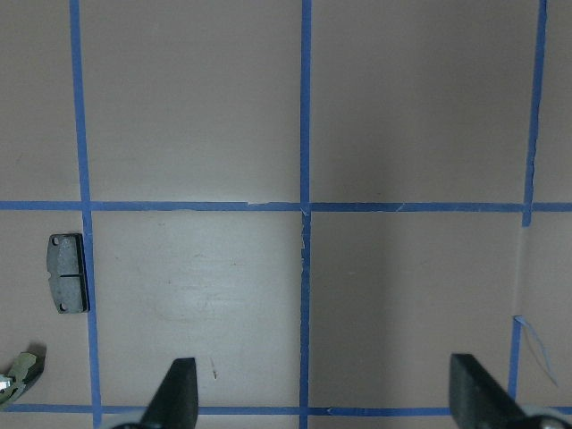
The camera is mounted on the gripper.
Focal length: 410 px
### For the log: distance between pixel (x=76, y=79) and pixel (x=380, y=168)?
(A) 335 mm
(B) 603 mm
A

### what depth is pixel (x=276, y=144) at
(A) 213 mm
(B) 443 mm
B

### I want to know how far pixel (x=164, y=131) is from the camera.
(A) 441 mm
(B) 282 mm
A

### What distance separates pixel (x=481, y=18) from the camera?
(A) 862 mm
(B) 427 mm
B

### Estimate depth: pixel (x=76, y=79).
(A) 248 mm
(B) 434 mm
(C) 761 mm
B

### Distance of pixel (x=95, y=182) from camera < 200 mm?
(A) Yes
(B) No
B

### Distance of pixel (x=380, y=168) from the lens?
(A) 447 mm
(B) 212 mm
A

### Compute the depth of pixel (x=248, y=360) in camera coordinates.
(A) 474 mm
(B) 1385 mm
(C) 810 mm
A

